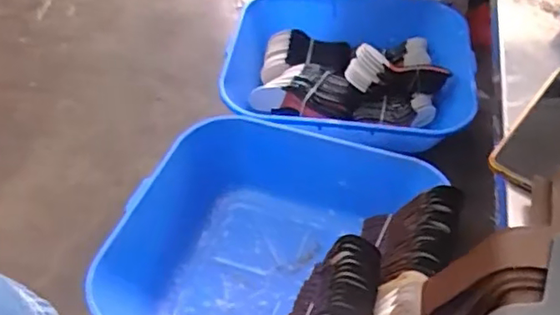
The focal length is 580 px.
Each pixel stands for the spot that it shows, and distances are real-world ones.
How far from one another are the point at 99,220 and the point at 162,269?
20.9 centimetres

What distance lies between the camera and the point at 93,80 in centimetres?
168.2

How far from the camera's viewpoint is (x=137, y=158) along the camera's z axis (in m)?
1.480

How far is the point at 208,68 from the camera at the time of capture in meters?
1.617

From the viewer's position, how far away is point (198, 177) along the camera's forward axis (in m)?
1.336

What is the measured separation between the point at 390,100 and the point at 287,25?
372mm

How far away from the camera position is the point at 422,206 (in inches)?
41.35

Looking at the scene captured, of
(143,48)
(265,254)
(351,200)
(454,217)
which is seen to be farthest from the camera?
(143,48)

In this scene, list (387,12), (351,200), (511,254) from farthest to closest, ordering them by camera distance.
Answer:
(387,12) > (351,200) > (511,254)

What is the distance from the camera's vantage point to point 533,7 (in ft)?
2.064

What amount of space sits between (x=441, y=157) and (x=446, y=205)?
1.512 ft

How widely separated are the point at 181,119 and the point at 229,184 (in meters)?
0.313

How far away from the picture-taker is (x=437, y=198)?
1.043 meters

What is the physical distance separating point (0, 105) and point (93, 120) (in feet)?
0.791

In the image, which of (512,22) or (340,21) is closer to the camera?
(512,22)

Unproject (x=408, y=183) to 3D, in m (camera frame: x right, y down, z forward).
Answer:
(0.302, 0.060, 1.335)

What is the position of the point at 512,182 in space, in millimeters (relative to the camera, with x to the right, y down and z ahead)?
(193, 21, 463)

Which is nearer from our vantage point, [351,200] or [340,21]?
[351,200]

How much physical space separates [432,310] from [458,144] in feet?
3.368

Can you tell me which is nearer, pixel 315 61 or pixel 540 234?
pixel 540 234

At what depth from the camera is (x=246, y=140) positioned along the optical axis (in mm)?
1325

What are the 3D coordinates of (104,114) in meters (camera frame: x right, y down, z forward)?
(-0.447, -0.113, 1.585)

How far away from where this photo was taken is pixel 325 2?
5.203 ft
